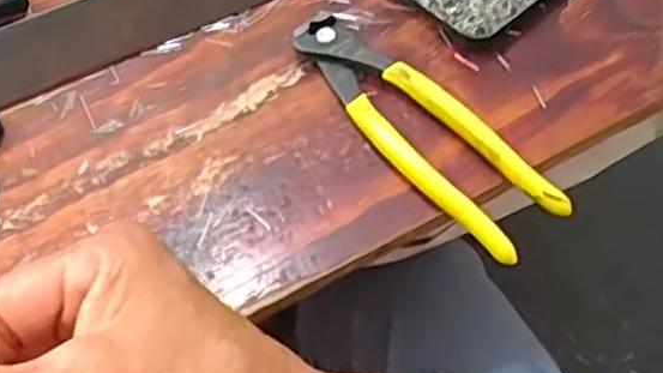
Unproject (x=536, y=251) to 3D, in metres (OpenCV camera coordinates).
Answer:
(0.305, 0.096, 1.136)

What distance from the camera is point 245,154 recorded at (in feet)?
1.283

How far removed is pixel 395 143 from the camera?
378mm

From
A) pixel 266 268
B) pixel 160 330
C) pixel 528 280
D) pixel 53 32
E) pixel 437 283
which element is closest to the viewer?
pixel 160 330

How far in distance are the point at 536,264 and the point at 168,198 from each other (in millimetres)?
856

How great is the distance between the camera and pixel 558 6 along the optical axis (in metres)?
0.425

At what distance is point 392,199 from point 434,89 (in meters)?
0.060

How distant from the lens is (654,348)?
3.573ft

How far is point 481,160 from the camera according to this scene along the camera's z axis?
38.1cm

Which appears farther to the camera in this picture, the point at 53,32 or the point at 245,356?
the point at 53,32

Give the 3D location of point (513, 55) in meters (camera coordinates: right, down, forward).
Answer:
(0.096, -0.069, 0.409)

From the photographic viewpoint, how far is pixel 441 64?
1.360ft

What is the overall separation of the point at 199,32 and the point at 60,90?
78mm

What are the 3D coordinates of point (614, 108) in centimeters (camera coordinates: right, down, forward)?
(14.3, -3.9, 38.7)

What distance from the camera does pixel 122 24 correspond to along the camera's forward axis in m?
0.421

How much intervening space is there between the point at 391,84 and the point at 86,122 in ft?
0.510

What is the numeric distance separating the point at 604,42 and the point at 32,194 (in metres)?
0.300

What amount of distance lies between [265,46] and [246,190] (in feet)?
0.279

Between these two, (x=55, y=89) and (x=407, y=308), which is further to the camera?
(x=407, y=308)

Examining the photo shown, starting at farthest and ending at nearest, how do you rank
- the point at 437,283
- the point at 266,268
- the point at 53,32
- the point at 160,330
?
the point at 437,283, the point at 53,32, the point at 266,268, the point at 160,330

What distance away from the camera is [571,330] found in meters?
1.156

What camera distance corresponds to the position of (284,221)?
1.234 ft

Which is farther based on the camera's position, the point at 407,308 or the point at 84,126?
the point at 407,308
